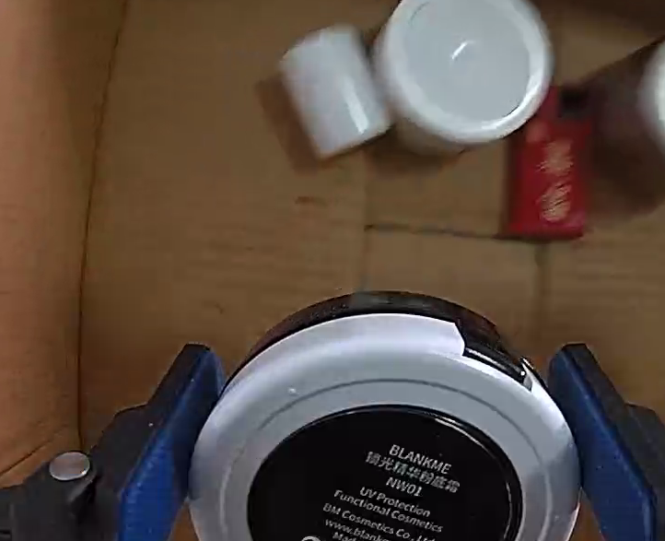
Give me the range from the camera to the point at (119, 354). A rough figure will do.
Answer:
around 0.23 m
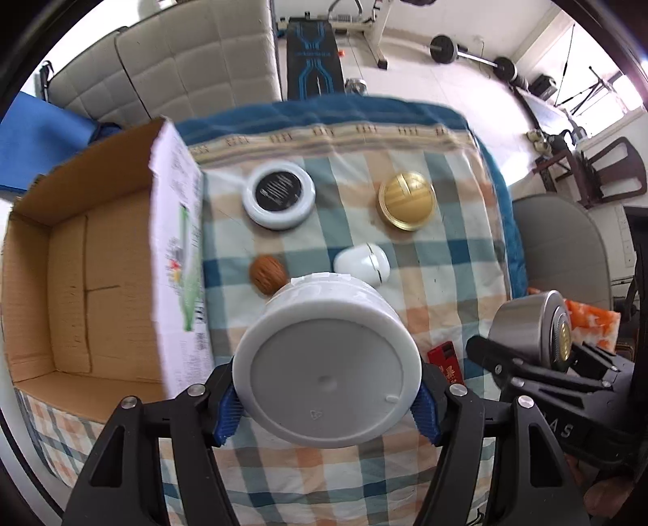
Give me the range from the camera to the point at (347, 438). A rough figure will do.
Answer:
around 0.09 m
